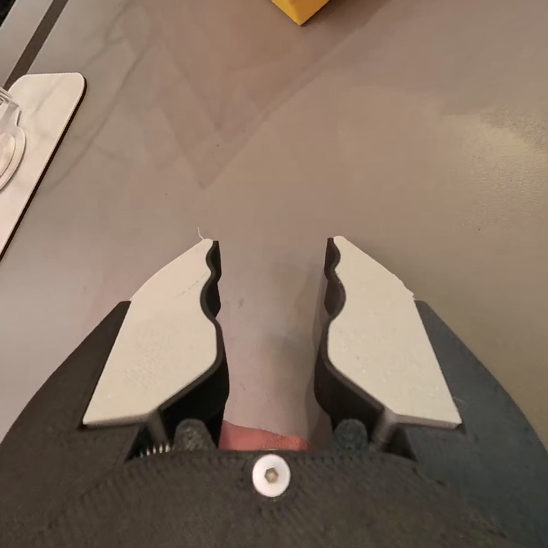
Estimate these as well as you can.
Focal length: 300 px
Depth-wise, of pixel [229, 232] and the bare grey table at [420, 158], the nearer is the bare grey table at [420, 158].
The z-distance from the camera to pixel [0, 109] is 36.0 centimetres.
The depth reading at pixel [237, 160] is 19.3 centimetres.
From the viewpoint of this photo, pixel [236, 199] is 18.6 centimetres away.
